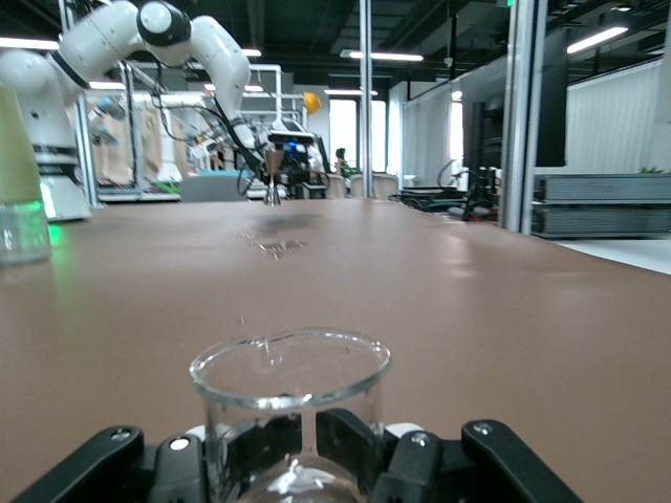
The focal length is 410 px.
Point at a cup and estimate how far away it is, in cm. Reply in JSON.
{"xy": [295, 430], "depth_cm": 10.2}
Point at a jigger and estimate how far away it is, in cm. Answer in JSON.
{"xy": [274, 156], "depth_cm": 81.0}
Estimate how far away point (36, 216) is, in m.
0.56
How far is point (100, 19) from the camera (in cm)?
90.3
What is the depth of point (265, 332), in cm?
30.8
